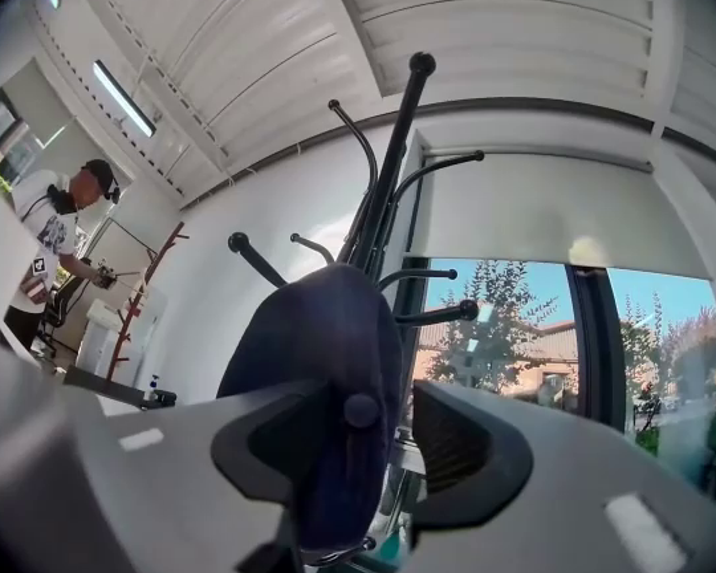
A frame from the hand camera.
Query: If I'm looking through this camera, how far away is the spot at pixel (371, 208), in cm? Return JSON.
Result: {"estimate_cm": 19.0}
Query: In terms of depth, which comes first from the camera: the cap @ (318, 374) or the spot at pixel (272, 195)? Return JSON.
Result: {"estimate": "cap @ (318, 374)"}
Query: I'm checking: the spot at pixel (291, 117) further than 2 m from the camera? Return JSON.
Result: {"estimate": false}
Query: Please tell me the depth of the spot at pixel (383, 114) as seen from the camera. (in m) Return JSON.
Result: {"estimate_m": 1.027}
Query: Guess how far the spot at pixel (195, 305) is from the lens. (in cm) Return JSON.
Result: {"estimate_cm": 88.4}
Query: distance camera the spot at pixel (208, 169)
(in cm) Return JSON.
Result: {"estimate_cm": 187.4}
